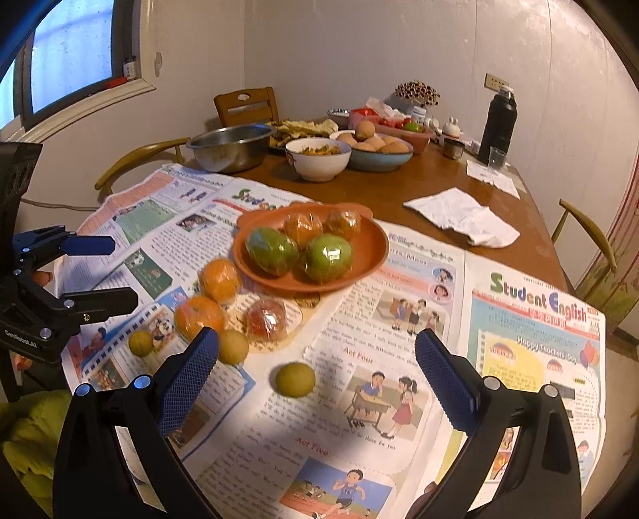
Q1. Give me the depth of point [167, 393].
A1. About 6.1 cm

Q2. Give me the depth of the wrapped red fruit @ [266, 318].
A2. About 17.9 cm

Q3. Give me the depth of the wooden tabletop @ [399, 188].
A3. About 40.9 cm

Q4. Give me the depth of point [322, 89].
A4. About 104.3 cm

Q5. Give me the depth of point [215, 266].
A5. About 19.6 cm

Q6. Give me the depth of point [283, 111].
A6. About 121.3 cm

